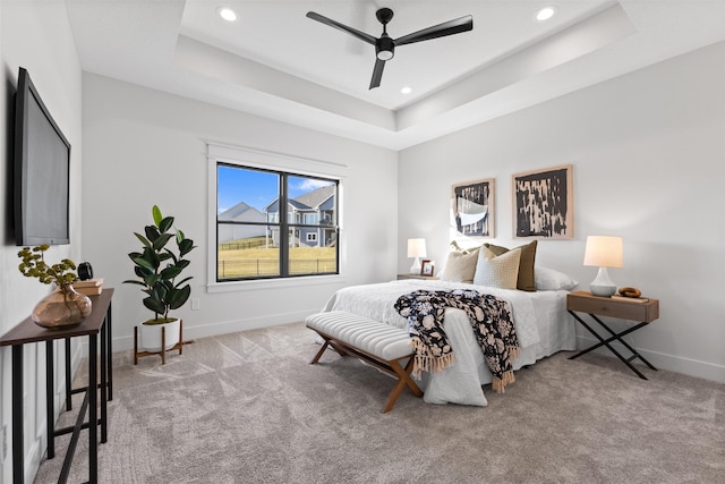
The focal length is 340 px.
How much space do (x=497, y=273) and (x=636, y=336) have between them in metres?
1.33

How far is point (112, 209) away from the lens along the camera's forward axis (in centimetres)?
338

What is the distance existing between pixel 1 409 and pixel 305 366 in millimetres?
1974

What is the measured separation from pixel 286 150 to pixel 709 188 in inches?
169

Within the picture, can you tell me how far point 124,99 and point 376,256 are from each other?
3.76m

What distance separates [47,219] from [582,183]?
432 cm

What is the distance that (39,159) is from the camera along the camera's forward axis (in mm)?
1564

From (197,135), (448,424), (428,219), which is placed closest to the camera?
(448,424)

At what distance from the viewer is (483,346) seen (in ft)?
8.23

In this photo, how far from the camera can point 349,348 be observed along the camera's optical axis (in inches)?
106

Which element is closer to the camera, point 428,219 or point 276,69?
point 276,69

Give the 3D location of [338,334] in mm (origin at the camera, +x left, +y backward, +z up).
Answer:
(185, -2604, -705)

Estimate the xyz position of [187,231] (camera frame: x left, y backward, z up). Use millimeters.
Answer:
(1948, -3818, 113)

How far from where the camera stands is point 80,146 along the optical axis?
10.5ft

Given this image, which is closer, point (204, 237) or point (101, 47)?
point (101, 47)

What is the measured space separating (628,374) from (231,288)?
13.2 ft

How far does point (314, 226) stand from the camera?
16.4 ft

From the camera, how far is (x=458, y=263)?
13.0ft

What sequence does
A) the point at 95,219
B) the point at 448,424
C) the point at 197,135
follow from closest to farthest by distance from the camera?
the point at 448,424 < the point at 95,219 < the point at 197,135

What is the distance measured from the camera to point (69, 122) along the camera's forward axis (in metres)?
2.62

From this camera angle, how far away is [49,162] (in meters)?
1.76

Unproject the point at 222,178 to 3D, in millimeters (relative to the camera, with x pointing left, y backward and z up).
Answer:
(1735, -4254, 787)

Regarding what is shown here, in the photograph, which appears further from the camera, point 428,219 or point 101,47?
point 428,219
